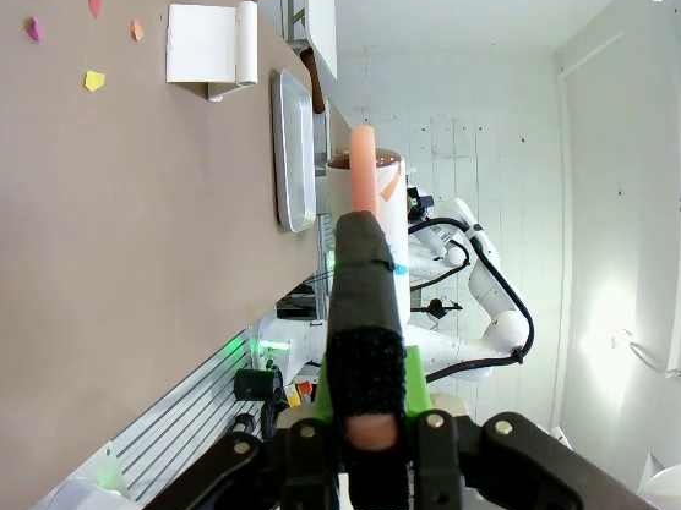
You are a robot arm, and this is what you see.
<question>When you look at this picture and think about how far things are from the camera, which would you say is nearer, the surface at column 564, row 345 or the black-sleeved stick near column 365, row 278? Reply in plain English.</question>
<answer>The black-sleeved stick near column 365, row 278 sits closer.</answer>
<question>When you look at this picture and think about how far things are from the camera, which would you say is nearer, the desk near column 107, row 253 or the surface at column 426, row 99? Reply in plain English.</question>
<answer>The desk near column 107, row 253 sits closer.</answer>
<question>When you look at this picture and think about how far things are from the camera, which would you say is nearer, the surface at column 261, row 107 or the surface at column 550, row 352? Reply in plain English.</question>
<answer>The surface at column 261, row 107 sits closer.</answer>
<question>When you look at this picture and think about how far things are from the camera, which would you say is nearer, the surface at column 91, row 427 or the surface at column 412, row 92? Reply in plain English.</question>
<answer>The surface at column 91, row 427 sits closer.</answer>
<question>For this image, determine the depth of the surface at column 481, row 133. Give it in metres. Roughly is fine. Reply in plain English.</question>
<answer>Roughly 4.1 metres from the viewpoint.</answer>
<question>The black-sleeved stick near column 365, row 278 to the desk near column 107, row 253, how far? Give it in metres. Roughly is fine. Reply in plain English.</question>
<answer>Best guess: 0.3 metres.</answer>
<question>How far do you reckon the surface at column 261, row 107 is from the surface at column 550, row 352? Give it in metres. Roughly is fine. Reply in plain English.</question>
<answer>Looks like 4.3 metres.</answer>
